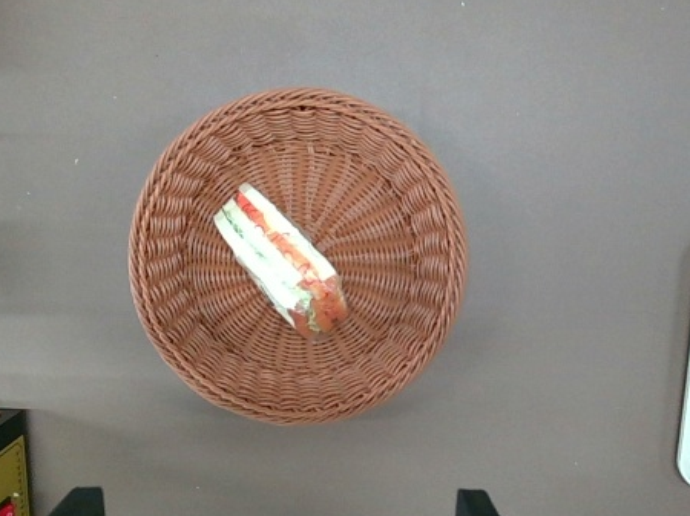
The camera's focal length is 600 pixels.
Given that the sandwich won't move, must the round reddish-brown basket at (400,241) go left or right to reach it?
left
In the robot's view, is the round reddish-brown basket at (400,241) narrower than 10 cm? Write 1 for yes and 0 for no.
0
